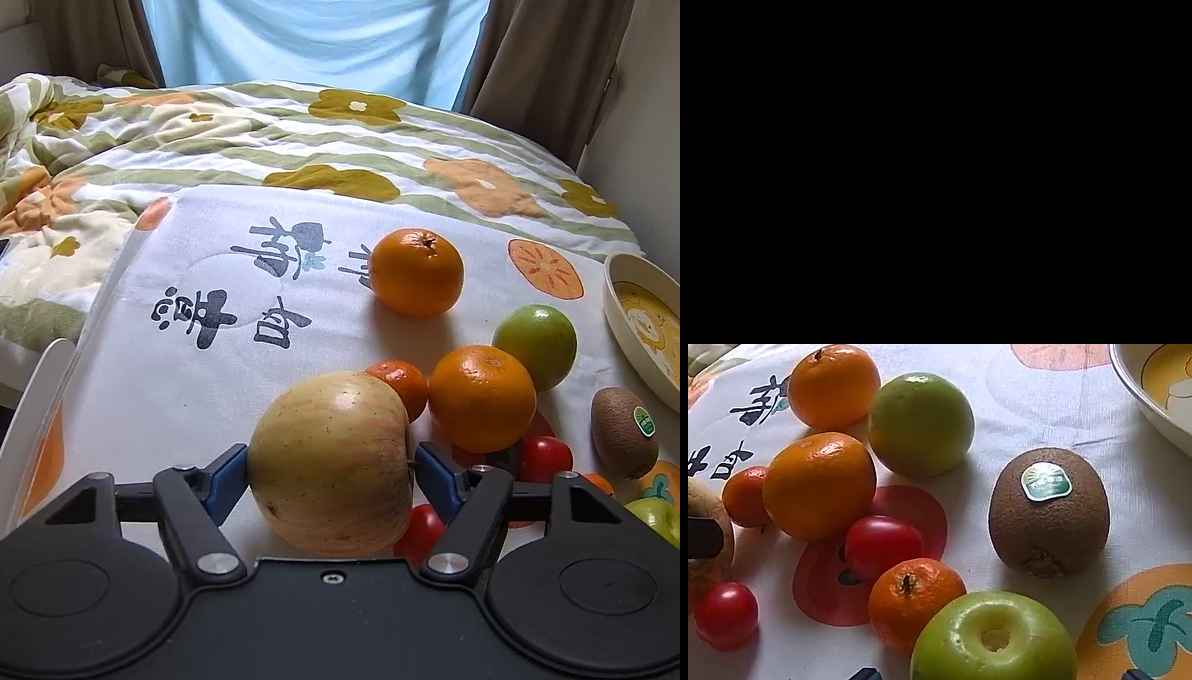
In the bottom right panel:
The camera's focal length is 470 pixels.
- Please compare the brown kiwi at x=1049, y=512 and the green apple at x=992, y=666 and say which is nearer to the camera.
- The green apple
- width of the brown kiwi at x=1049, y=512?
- About 48 mm
